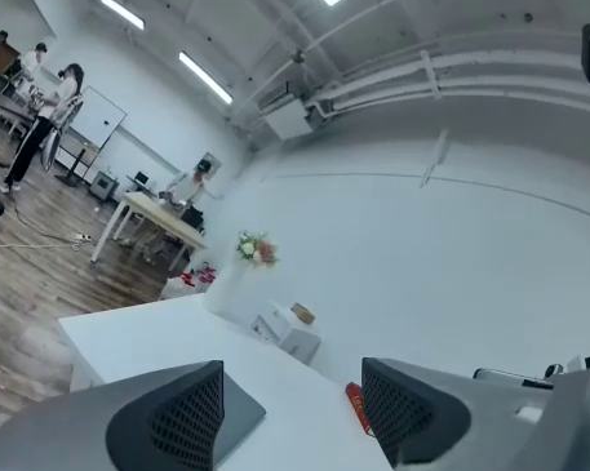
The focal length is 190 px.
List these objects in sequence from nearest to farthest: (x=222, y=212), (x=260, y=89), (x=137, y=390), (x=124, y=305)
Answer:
(x=137, y=390)
(x=124, y=305)
(x=260, y=89)
(x=222, y=212)

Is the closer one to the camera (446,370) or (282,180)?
(446,370)

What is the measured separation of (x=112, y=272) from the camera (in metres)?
1.65

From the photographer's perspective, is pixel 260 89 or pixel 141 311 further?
pixel 260 89

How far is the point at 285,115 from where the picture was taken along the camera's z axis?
285.9 cm

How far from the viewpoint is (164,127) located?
387.0 cm

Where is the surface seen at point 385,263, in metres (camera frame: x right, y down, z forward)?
(0.563, 0.167, 1.142)

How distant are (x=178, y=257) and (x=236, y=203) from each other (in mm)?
1476

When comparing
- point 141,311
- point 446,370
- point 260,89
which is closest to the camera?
point 141,311

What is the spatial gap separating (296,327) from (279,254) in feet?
3.28

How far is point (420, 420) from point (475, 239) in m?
1.26

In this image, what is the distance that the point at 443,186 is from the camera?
1.18 m

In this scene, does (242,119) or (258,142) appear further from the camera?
(258,142)

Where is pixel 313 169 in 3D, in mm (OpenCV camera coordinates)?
(231, -856, 2504)

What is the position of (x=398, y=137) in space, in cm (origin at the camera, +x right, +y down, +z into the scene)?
(104.5, -103.4, 181.0)

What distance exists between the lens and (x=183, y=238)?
6.409 feet

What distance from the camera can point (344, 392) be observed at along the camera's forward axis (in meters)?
0.66

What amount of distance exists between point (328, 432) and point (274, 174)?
3.35 meters

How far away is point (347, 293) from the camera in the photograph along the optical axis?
1.18 m

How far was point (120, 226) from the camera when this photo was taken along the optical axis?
233.0 cm

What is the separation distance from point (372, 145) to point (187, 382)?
2387 millimetres

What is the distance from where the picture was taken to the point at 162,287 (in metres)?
2.22

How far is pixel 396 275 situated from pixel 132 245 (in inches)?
136.31
